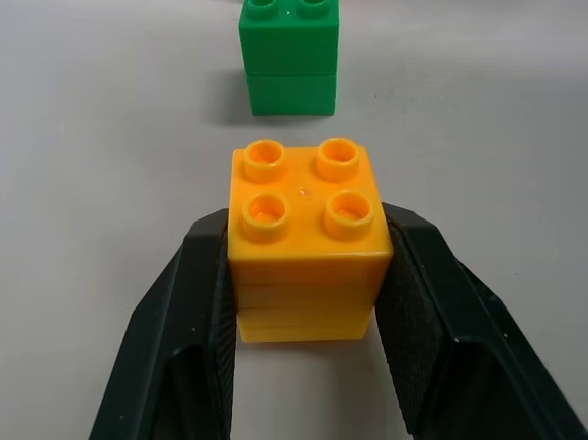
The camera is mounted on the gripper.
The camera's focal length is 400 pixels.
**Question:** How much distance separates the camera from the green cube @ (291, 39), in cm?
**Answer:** ~12.3 centimetres

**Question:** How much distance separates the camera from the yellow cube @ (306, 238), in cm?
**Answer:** ~7.6 centimetres

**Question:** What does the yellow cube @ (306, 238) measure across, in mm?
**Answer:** ~31 millimetres

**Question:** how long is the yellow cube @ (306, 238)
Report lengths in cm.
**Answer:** ~4.6 centimetres

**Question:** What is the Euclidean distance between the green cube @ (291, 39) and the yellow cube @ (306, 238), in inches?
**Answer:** ~2.9 inches

